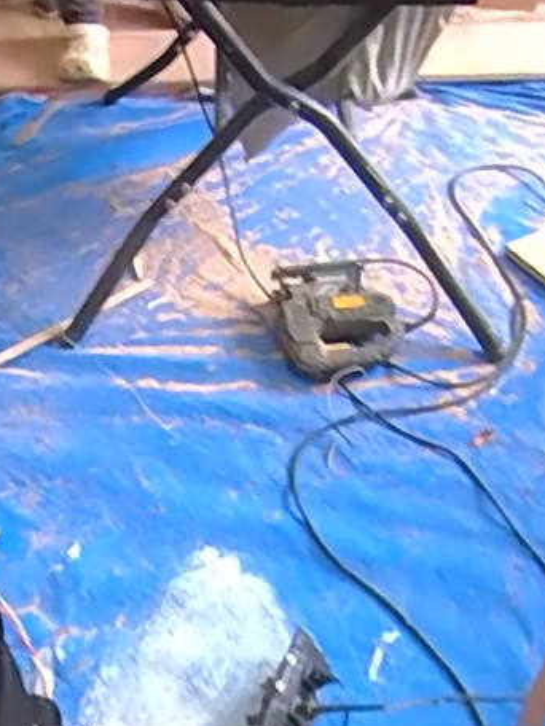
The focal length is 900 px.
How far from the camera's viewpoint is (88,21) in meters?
2.08

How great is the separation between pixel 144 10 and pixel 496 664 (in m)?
1.66

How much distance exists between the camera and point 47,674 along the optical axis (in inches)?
42.32

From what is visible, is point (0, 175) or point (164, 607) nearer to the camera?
point (164, 607)

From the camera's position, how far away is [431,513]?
127.9cm

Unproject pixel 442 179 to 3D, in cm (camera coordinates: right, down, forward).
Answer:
(35.0, -38.0, 183.1)

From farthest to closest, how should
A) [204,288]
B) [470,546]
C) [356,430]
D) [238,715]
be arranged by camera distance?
[204,288] → [356,430] → [470,546] → [238,715]

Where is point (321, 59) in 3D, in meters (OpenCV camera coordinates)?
(0.072, -0.447, 1.288)

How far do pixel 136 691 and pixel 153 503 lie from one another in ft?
0.83

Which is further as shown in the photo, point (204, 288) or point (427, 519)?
point (204, 288)

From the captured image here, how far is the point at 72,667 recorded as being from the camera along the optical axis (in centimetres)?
109.3

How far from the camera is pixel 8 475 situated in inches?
50.28

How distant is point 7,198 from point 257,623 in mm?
1001

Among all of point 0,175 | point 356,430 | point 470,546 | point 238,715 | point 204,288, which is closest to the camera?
point 238,715

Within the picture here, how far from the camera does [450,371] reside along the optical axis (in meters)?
1.45

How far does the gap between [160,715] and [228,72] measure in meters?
0.95

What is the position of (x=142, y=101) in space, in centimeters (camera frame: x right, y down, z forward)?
(-29.7, -60.1, 201.9)

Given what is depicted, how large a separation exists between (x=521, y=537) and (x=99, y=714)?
1.924 ft

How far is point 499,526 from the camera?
1271 mm

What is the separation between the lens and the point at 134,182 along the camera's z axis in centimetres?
176.8

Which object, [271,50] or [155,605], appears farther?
[271,50]

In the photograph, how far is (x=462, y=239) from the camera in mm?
1691

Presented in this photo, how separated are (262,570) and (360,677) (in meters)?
0.18
